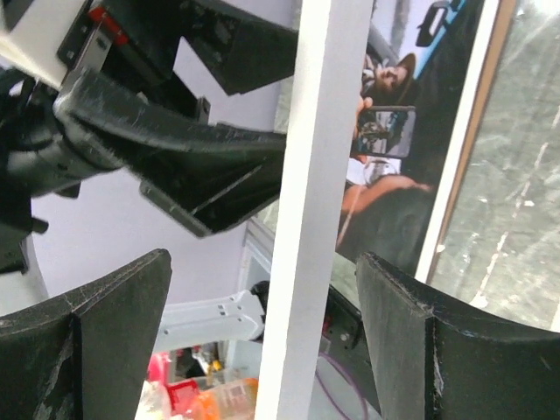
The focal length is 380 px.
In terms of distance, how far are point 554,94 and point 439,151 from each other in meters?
0.13

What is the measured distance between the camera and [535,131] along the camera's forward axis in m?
0.38

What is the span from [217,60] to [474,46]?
1.088 ft

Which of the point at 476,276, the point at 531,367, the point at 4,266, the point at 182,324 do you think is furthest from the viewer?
the point at 182,324

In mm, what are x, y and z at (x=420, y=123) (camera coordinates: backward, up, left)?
(-491, 112, -182)

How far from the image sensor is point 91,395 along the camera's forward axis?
0.09m

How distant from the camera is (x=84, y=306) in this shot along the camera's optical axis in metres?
0.09

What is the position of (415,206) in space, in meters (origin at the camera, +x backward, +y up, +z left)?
(-0.505, 0.004, -0.180)

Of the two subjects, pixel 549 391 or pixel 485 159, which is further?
pixel 485 159

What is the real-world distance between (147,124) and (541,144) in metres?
0.39

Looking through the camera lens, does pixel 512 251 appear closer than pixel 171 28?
No

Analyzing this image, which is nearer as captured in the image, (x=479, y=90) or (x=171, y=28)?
(x=171, y=28)

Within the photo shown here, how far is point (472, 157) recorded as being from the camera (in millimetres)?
439

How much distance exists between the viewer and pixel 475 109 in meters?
0.43

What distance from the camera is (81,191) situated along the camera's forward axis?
669 mm

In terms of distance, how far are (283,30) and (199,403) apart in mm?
809

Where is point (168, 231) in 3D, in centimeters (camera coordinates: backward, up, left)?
(-79.6, -4.5, 23.4)

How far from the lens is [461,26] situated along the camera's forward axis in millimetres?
437

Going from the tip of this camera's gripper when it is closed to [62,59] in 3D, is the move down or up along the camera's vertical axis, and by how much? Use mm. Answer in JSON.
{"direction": "up", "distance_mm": 82}

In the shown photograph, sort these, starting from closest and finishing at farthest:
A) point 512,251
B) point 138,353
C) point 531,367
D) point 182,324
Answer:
1. point 531,367
2. point 138,353
3. point 512,251
4. point 182,324

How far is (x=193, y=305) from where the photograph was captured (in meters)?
0.53

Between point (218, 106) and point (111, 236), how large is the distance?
1.072ft

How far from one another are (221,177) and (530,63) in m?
0.37

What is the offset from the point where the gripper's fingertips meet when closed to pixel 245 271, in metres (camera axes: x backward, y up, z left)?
(-0.773, -0.131, 0.078)

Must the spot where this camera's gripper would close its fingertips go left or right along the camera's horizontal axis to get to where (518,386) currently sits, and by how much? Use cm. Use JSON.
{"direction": "right", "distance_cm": 4.0}

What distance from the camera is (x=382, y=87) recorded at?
1.765 ft

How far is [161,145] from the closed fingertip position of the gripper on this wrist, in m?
0.06
